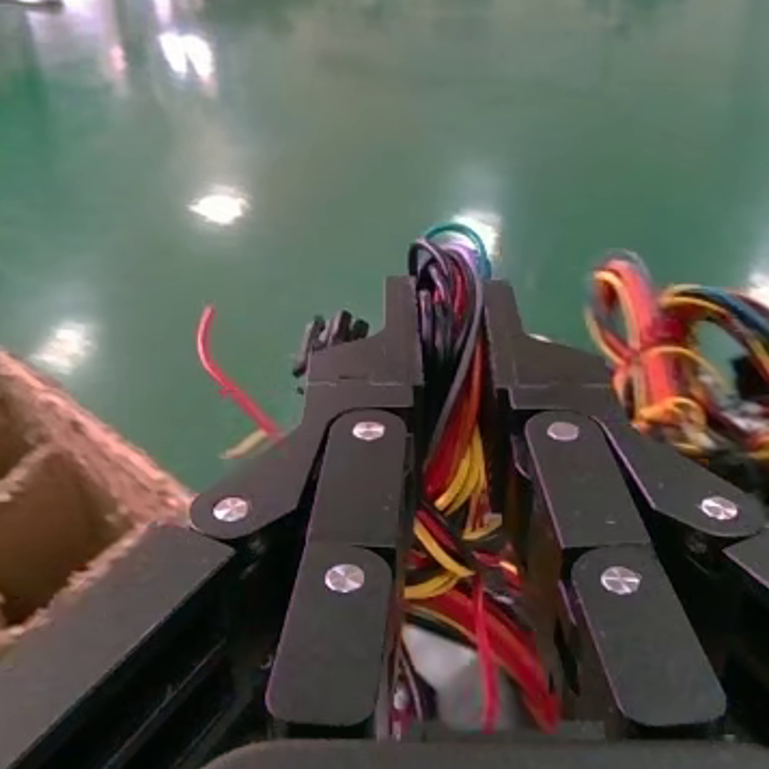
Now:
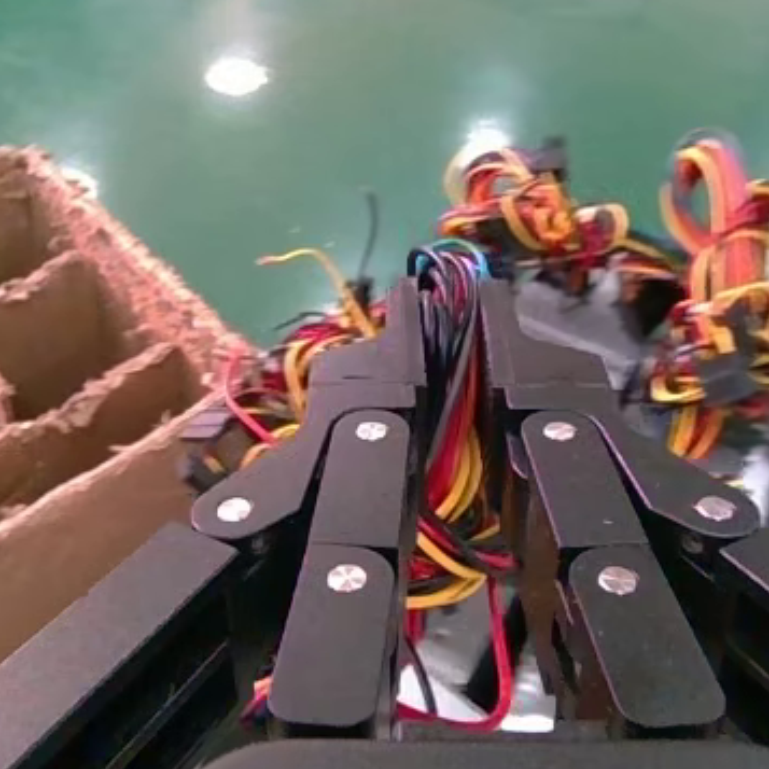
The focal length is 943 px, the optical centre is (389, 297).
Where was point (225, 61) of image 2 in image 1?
[202, 199]
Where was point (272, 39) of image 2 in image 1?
[245, 170]
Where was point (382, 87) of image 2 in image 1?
[356, 199]
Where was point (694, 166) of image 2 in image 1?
[610, 287]
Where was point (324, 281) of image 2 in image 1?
hidden
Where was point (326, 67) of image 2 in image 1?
[300, 189]
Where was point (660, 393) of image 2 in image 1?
hidden
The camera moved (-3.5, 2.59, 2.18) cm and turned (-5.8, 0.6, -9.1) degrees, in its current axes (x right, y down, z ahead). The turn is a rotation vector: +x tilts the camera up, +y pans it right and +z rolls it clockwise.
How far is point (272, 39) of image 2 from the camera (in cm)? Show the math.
Same point in image 1: (245, 170)
Lens distortion: small
Corrected for the turn = (245, 170) rotated by (5.8, -0.6, 9.1) degrees = (262, 49)
Shift in x = 262 - 272 = -10 px
Pixels from centre = 262 - 389 = -127 px
Depth = (focal length × move right - pixels from centre × move ahead) / shift = (943 × (-3.5) - (-127) × 2.18) / (-10) = (-3300.5 - (-276.86)) / (-10) = -3023.64 / (-10) = 302.4 cm
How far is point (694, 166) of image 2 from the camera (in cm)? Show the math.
Same point in image 1: (610, 287)
Lens distortion: small
Corrected for the turn = (610, 287) rotated by (5.8, -0.6, 9.1) degrees = (607, 226)
Shift in x = 607 - 694 = -87 px
Pixels from centre = 607 - 389 = 218 px
Depth = (focal length × move right - pixels from centre × move ahead) / shift = (943 × (-3.5) - 218 × 2.18) / (-87) = (-3300.5 - 475.24) / (-87) = -3775.74 / (-87) = 43.4 cm
